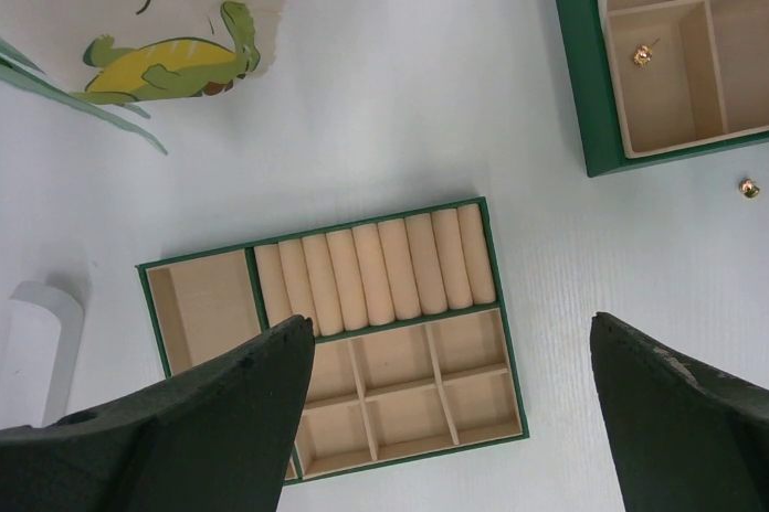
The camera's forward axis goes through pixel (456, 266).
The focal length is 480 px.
Describe the tiny gold earring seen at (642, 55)'s position with the gripper's fingertips as the reference point: three values x, y, z in cm, camera axes x right, y down, z forward.
(12.0, -15.2, 15.2)
